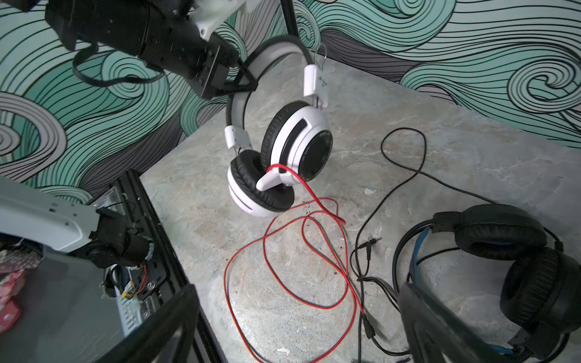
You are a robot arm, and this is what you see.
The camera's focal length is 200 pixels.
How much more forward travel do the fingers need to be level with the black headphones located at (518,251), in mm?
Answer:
151 millimeters
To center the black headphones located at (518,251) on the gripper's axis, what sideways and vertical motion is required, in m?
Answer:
0.316 meters right, 0.131 meters down
